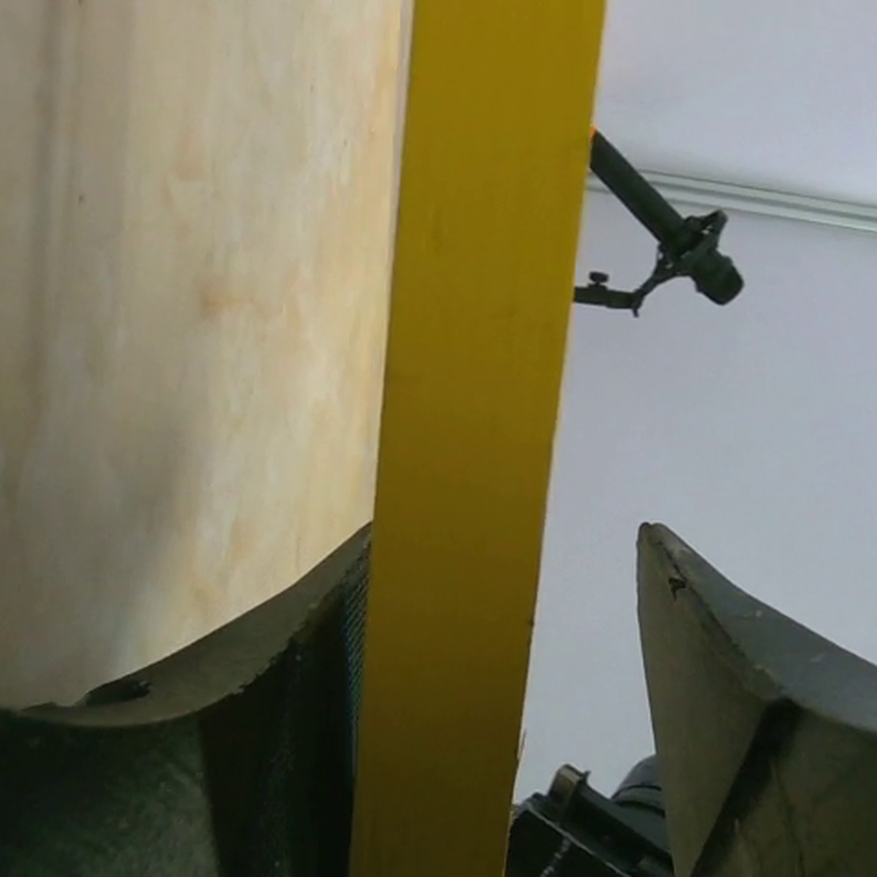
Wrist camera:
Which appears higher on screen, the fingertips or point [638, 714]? The fingertips are higher in the photo.
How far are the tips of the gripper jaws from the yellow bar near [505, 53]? Something like 102 millimeters.
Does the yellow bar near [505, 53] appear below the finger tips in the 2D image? No.
